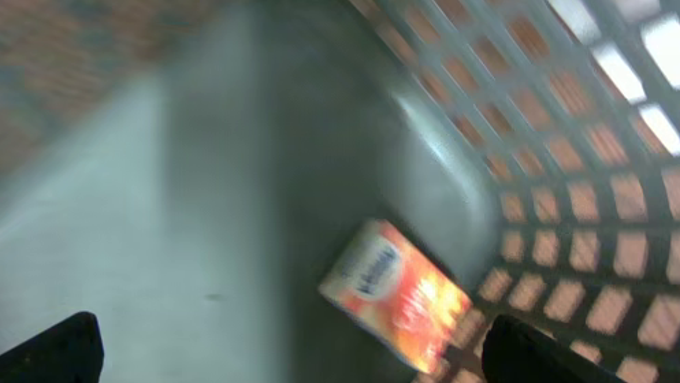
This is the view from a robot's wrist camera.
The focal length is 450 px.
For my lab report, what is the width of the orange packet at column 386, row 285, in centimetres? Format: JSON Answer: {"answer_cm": 5.3}
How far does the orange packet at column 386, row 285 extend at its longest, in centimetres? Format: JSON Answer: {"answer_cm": 7.6}
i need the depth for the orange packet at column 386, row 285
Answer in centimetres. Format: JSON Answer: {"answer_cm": 24.5}
